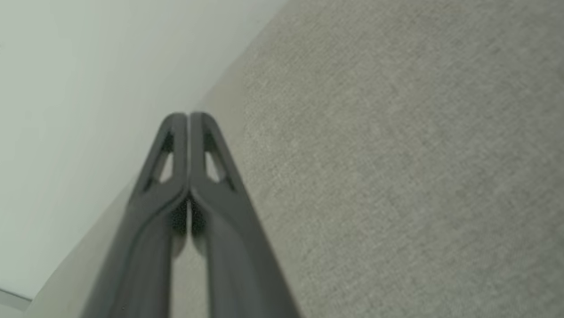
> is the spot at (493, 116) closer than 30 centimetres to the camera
Yes
